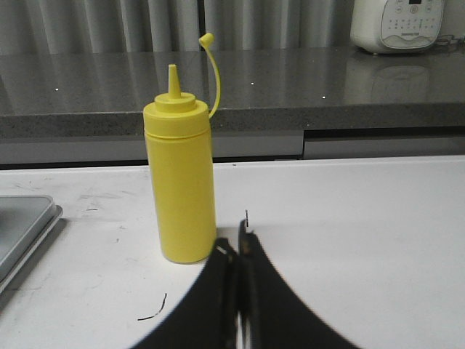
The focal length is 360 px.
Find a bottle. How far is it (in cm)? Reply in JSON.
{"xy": [176, 120], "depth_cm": 31.1}
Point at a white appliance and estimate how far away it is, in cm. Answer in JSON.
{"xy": [386, 25], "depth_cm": 83.5}
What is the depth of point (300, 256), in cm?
38.6
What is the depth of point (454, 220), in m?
0.435
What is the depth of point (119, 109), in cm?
57.5
